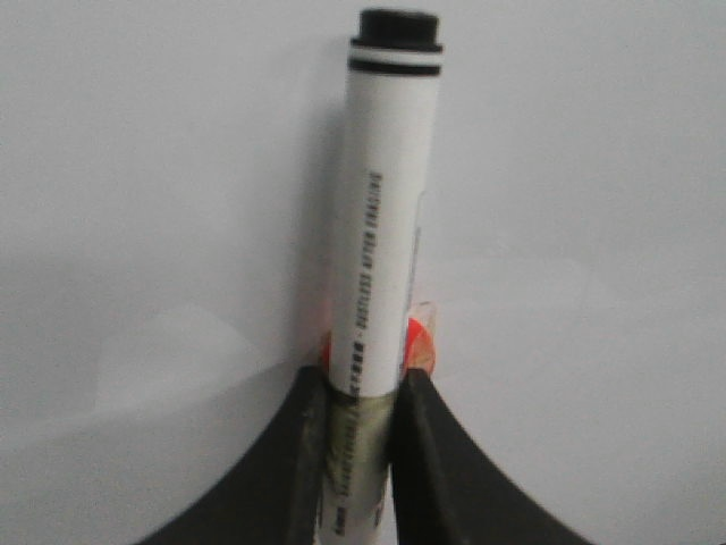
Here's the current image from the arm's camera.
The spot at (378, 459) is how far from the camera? The spot at (378, 459) sits about 4.1 inches away.
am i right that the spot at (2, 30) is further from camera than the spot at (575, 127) No.
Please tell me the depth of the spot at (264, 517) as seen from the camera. Estimated at 2.6 inches.
